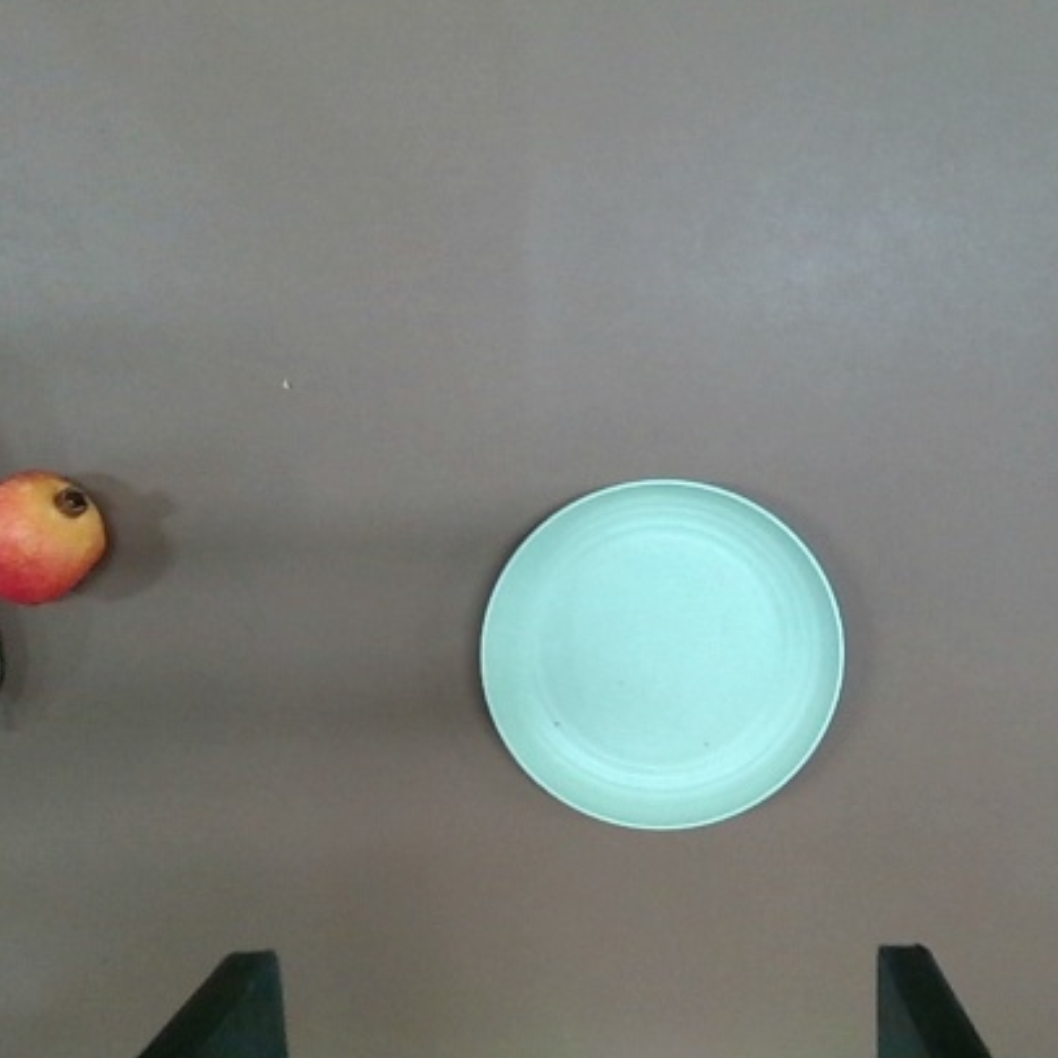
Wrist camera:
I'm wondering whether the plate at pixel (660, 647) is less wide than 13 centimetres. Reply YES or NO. NO.
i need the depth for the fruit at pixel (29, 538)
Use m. The camera is separated from the fruit at pixel (29, 538) by 0.572 metres.
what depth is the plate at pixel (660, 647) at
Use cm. In camera coordinates, the plate at pixel (660, 647) has a depth of 63.9 centimetres.
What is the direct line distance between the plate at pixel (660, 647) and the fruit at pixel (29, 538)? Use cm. From the plate at pixel (660, 647) to the fruit at pixel (29, 538) it is 37.3 centimetres.
